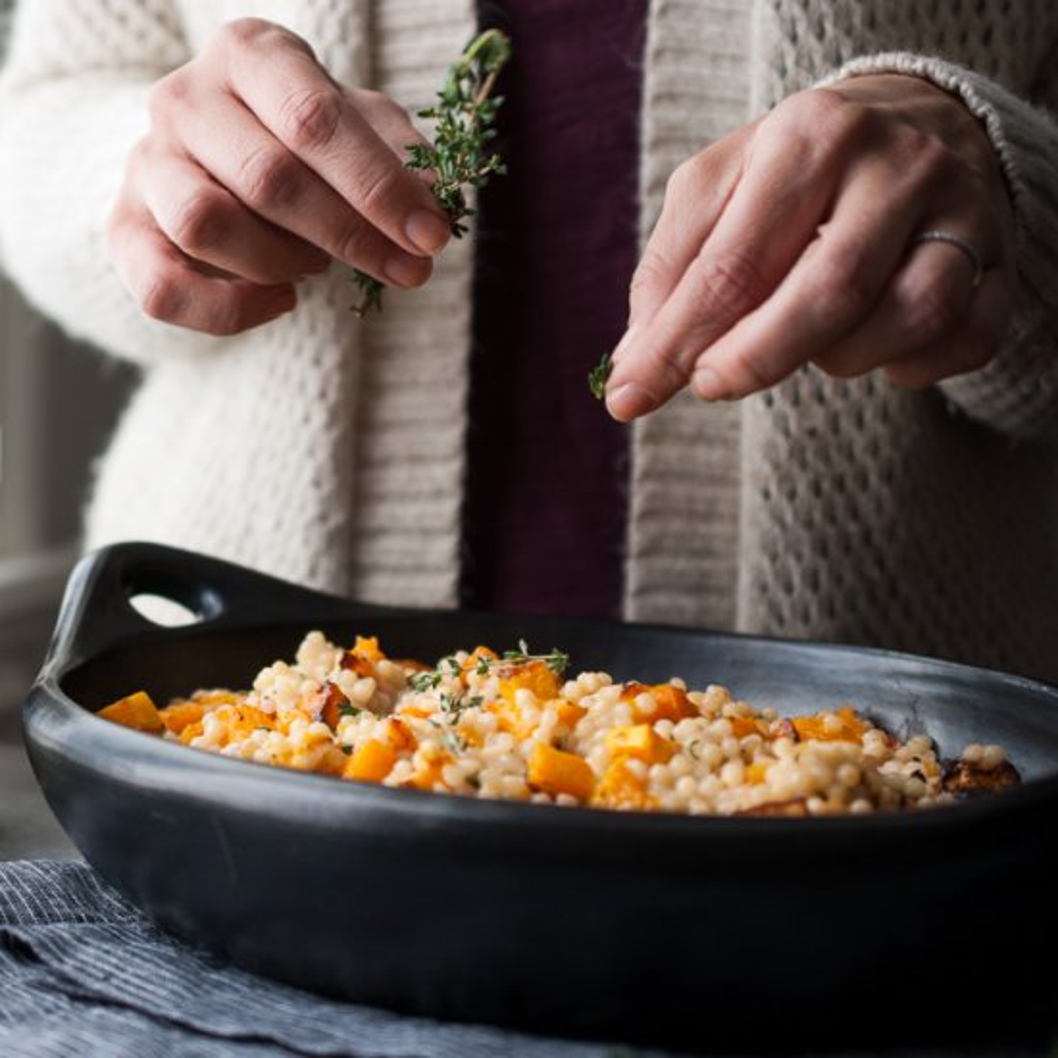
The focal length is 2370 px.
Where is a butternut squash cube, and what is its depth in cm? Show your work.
Pixel: (560, 772)
Endpoints: (529, 758), (593, 787)
Apparent span = √((593 - 529)² + (787 - 758)²) = 70 px
True span ≈ 1.7 cm
Depth = focal length × true span / apparent span = 2370 × 1.7 / 70 = 57.6 cm
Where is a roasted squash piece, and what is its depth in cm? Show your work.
Pixel: (830, 726)
Endpoints: (793, 726), (864, 726)
Apparent span = 864 - 793 = 71 px
True span ≈ 1.9 cm
Depth = focal length × true span / apparent span = 2370 × 1.9 / 71 = 63.4 cm
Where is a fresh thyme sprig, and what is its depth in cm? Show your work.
Pixel: (456, 141)
Endpoints: (379, 310), (503, 33)
Apparent span = √((503 - 379)² + (310 - 33)²) = 303 px
True span ≈ 9.4 cm
Depth = focal length × true span / apparent span = 2370 × 9.4 / 303 = 73.5 cm
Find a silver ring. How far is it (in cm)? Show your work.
Pixel: (955, 243)
Endpoints: (920, 231), (983, 268)
Apparent span = √((983 - 920)² + (268 - 231)²) = 73 px
True span ≈ 2.0 cm
Depth = focal length × true span / apparent span = 2370 × 2.0 / 73 = 64.9 cm
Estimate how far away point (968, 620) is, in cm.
90.1
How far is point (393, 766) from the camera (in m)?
0.587
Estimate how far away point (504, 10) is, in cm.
90.6
